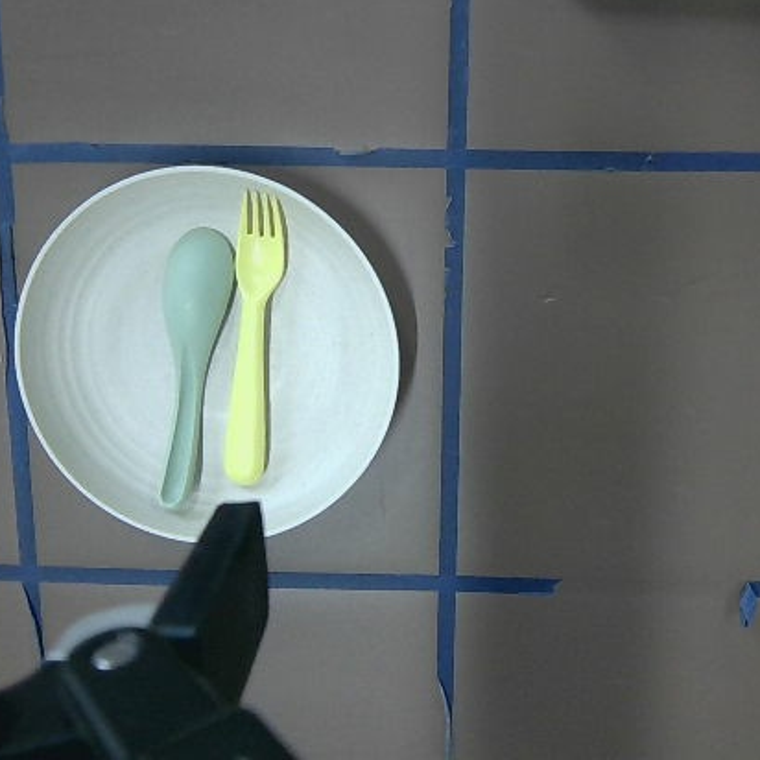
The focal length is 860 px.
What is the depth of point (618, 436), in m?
0.472
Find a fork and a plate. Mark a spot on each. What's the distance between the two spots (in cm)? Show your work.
Fork: at (262, 216), depth ~ 44.3 cm
Plate: at (95, 358), depth ~ 46.6 cm
Difference in the image plane ~ 12.1 cm
Depth difference = 46.6 - 44.3 = 2.3 cm
Straight-line distance = sqrt(difference in the image plane**2 + depth difference**2) = sqrt(12.1**2 + 2.3**2) = 12.3 cm
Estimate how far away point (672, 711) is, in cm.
50.0
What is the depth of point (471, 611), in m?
0.492
